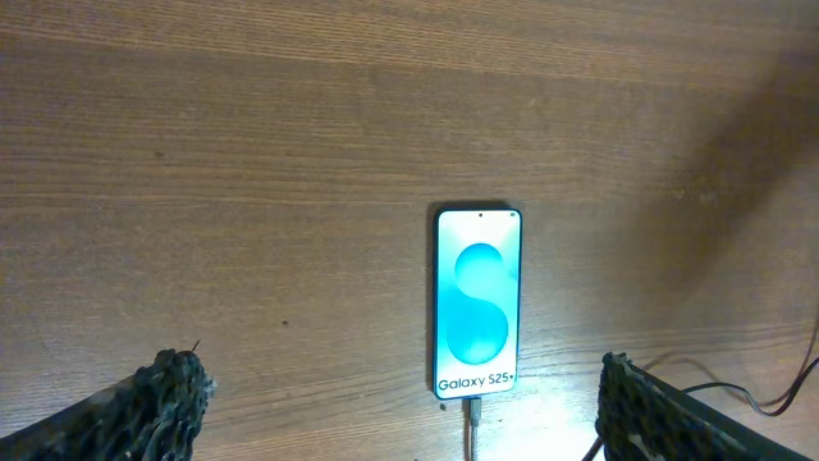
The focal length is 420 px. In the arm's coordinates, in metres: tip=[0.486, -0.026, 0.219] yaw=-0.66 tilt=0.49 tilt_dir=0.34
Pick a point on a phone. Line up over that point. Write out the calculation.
Phone: pixel (479, 234)
Where the gripper would land: (326, 260)
Gap right in the picture ≈ 0.121 m
Gap up in the picture ≈ 0.019 m
Picture right, in the arm's axes = (cos(yaw), sin(yaw)) = (cos(-0.66), sin(-0.66)) = (0.790, -0.613)
Picture up, in the arm's axes = (-sin(yaw), cos(yaw)) = (0.613, 0.790)
Move = gap right × picture right + gap up × picture up = 0.121 × (0.790, -0.613) + 0.019 × (0.613, 0.790) = (0.107, -0.059) m
New position = tip + move = (0.486, -0.026) + (0.107, -0.059) = (0.593, -0.085) m
Distance to move = √(0.107² + (-0.059)²) = 0.122 m
Lined up before the move (within 0.02 m)? 0.122 ≥ 0.02, so no
